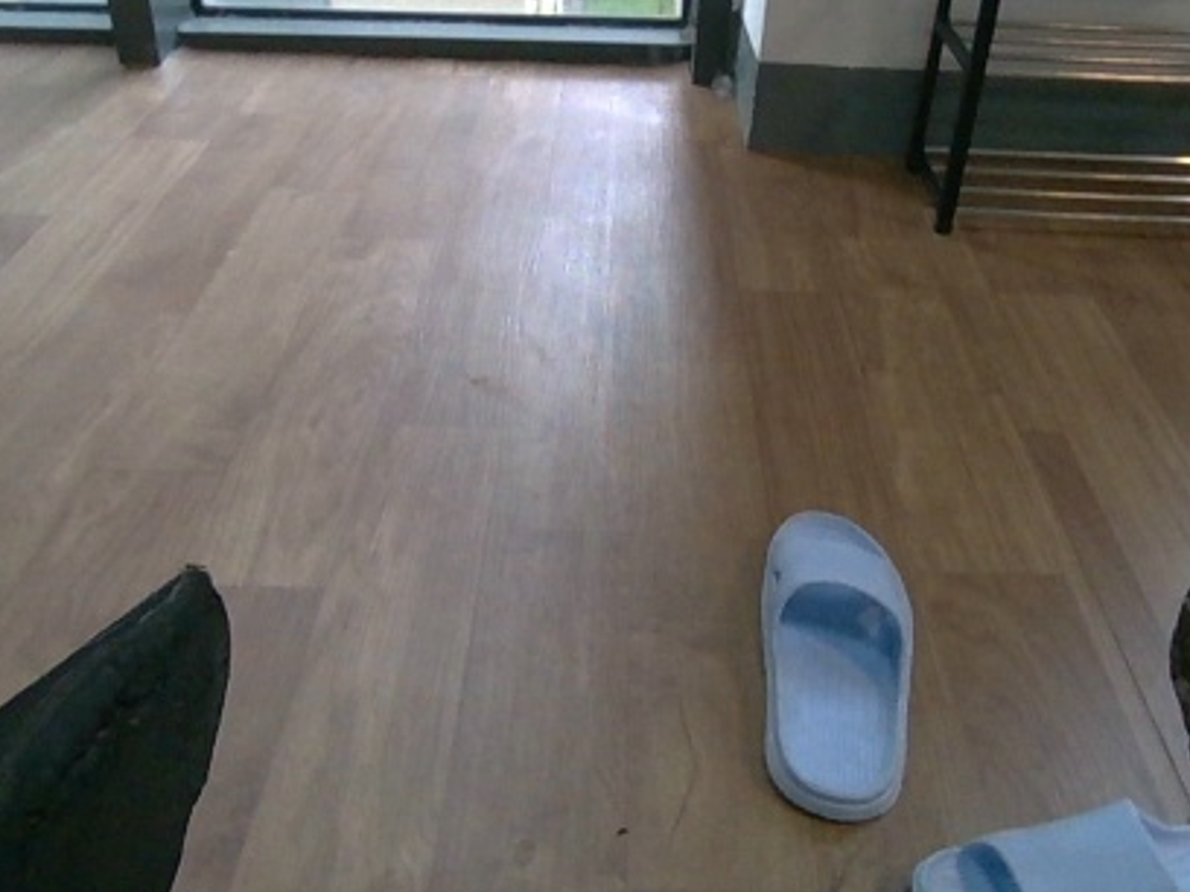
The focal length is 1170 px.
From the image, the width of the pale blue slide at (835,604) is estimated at 8.8 cm.
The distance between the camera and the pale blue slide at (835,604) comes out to 73.9 cm.
